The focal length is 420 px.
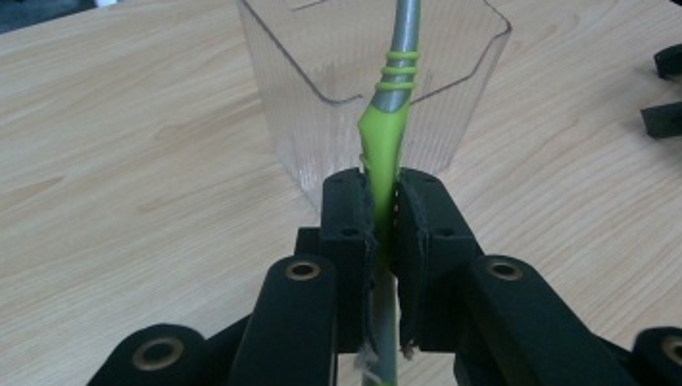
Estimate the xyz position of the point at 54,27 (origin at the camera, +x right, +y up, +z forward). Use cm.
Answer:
(-25.7, 14.8, 37.0)

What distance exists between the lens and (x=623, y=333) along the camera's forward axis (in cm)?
22.4

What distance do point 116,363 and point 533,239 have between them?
25.1 cm

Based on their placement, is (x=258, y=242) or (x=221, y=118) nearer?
(x=258, y=242)

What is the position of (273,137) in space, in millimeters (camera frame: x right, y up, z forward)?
(-44, 36, 272)

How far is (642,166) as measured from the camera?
29.4cm

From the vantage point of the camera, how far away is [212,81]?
0.333 meters

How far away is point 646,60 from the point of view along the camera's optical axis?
14.37 inches

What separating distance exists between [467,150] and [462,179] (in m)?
0.027

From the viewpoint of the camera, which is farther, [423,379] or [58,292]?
[58,292]

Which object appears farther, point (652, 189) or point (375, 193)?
point (652, 189)

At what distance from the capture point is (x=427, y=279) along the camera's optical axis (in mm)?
79

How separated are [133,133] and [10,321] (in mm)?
139

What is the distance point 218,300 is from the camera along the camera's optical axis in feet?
0.752

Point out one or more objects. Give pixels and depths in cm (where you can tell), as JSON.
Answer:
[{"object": "toothbrush", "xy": [392, 106], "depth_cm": 9.8}, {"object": "pale wood-grain counter", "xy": [77, 154], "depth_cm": 28.7}, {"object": "clear container", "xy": [317, 77]}]

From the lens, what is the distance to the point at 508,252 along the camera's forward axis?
25.1 cm

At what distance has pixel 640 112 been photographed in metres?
0.303

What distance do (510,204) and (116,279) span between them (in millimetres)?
244
